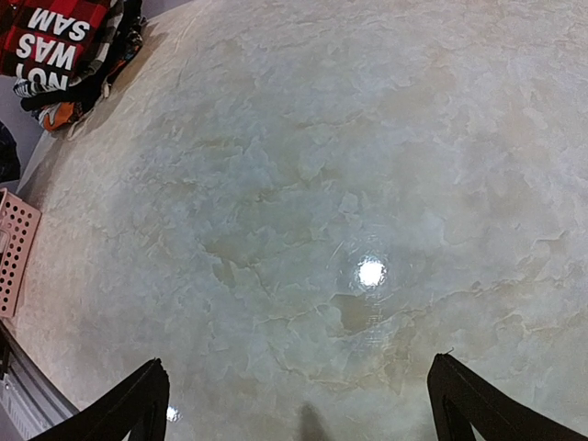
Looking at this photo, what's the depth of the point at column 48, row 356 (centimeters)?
Roughly 29.3 centimeters
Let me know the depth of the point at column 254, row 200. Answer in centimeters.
Roughly 26.2 centimeters
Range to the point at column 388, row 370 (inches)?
Roughly 7.0 inches
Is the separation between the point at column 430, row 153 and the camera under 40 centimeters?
Yes
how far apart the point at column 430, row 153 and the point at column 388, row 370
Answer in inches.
Roughly 6.3 inches
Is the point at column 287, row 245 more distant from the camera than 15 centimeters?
Yes
